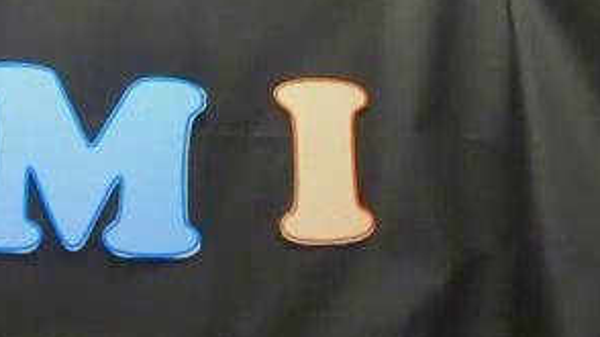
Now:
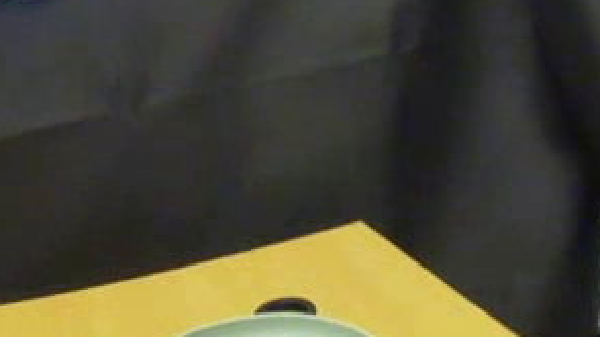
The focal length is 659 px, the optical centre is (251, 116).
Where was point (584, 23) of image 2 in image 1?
[548, 331]
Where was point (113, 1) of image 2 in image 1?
[204, 273]
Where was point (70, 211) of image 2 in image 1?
out of view
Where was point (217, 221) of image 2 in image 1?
out of view
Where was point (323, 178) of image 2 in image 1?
out of view
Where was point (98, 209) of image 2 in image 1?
out of view
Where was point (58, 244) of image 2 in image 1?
out of view
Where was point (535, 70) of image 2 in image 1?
out of view
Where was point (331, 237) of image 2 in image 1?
out of view
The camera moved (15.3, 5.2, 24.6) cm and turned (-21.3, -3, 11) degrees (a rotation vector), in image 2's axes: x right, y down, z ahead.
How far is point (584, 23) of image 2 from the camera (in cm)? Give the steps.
Match in image 1: (548, 331)
Lens distortion: too large to triangulate
Depth by eye ≈ 64.3 cm
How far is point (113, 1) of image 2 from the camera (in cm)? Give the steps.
Match in image 1: (204, 273)
Lens distortion: too large to triangulate
Depth by eye ≈ 69.2 cm
